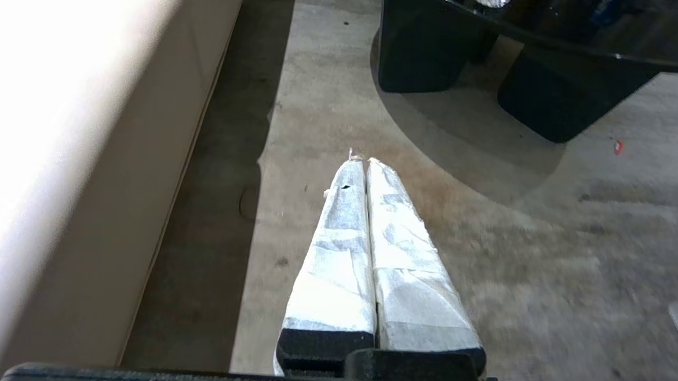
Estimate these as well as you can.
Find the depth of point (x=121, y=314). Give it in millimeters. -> 470 mm
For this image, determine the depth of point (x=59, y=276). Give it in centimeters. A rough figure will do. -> 32 cm
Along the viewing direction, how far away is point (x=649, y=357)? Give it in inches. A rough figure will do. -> 29 in
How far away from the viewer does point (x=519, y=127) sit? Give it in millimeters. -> 1080 mm
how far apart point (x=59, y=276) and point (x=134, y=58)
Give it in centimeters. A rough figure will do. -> 27 cm
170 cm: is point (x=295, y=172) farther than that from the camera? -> No
